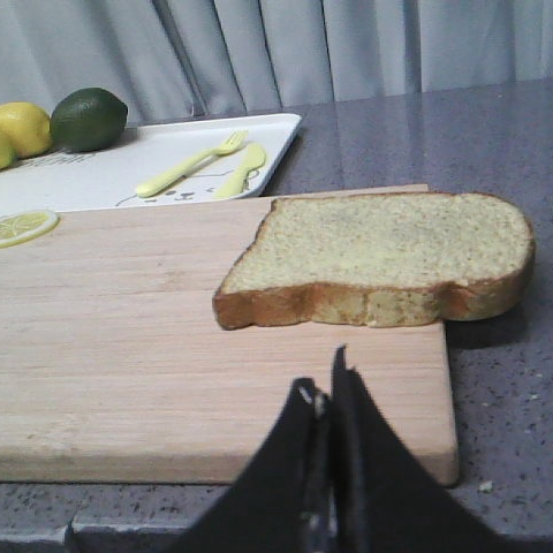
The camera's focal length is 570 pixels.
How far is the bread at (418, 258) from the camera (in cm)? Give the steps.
Physical size ≈ 14.1 cm
Edges: (237, 261), (534, 257)
Size in the image = √((534 − 237)² + (261 − 257)²) = 297 px
Depth = focal length × physical size / size in the image = 570 × 14.1 / 297 = 27.1 cm
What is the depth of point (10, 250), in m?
0.38
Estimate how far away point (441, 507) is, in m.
0.07
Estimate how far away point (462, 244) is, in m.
0.27
